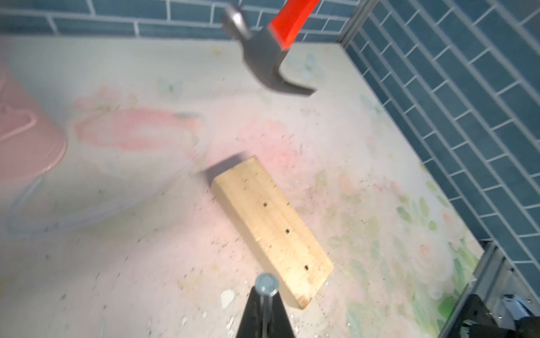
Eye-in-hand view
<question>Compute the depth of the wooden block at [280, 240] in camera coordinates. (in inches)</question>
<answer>10.4</answer>
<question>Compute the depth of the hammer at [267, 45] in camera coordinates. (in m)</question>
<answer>0.165</answer>
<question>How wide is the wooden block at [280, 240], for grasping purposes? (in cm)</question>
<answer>8.3</answer>
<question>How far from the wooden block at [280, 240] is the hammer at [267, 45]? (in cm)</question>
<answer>21.4</answer>
